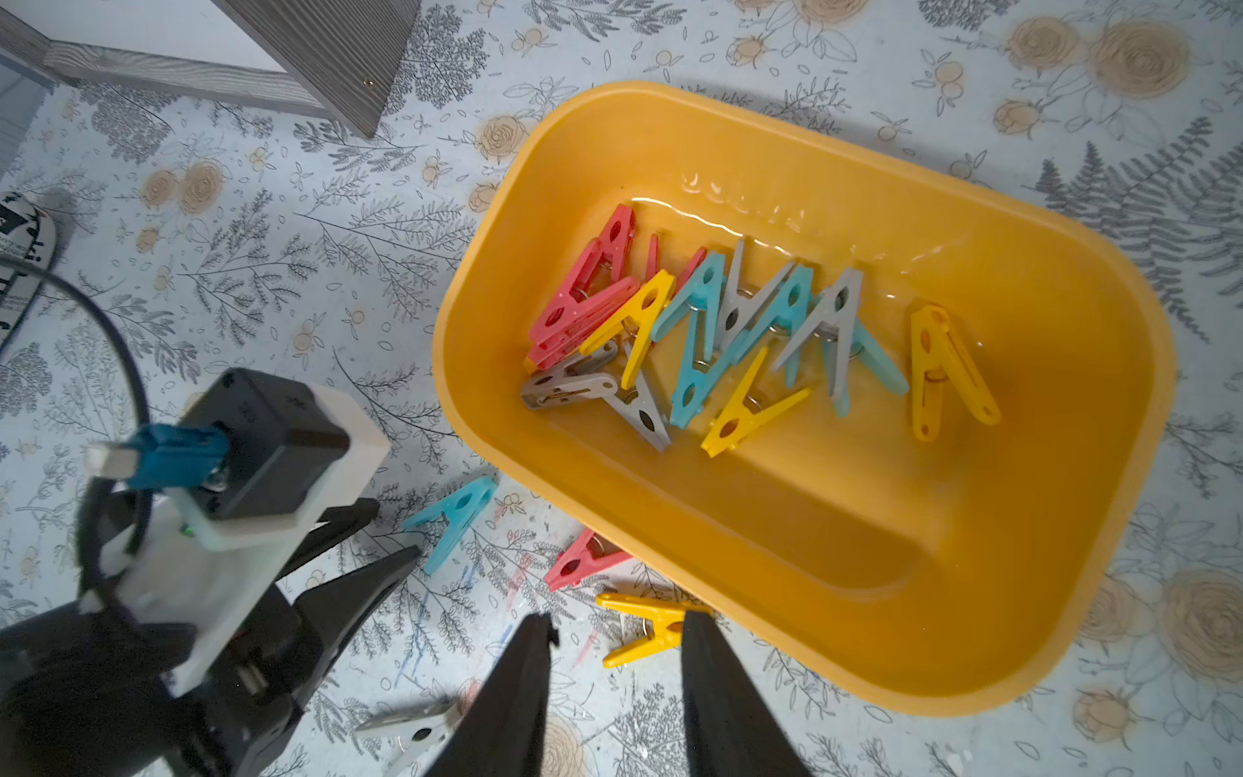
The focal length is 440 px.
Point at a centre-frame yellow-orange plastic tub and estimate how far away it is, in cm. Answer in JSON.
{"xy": [913, 562], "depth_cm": 19.5}
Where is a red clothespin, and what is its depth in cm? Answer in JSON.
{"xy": [701, 254], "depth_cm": 22.7}
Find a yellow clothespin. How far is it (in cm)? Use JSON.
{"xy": [942, 362], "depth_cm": 18.9}
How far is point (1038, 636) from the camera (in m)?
0.135
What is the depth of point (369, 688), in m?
0.242
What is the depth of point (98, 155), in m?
0.352
